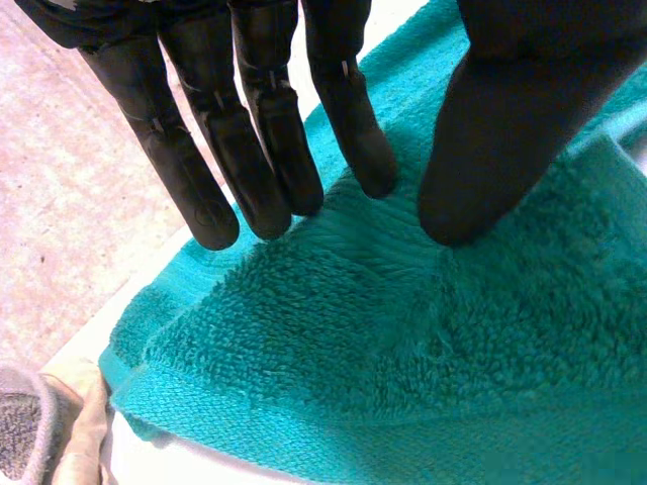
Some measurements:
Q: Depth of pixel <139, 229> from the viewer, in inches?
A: 22.9 in or so.
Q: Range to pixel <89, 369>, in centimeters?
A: Somewhere near 26.3 cm.
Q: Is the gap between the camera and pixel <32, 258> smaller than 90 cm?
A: yes
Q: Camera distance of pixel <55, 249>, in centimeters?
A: Maybe 53.1 cm.
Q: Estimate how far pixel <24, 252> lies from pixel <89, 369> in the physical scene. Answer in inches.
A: Roughly 13.8 in.
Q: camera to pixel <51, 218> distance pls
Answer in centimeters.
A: Approximately 52.6 cm.
